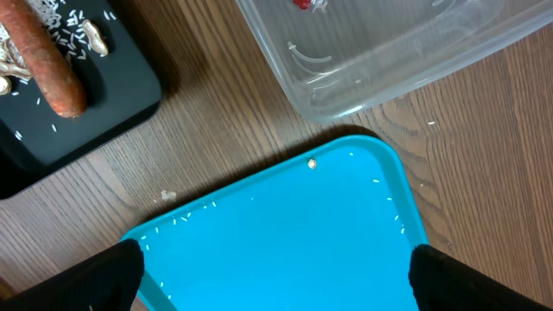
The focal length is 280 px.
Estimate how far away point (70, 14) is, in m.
0.221
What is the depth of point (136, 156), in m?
0.265
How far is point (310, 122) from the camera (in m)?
0.260
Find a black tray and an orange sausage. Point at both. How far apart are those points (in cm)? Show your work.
Black tray: pixel (117, 78), depth ≈ 23.9 cm
Orange sausage: pixel (58, 83), depth ≈ 21.6 cm
Gap in the image plane ≈ 3.5 cm
Depth gap = 23.9 − 21.6 = 2.3 cm
Distance = √(gap in the image plane² + depth gap²) = √(3.5² + 2.3²) = 4.2 cm
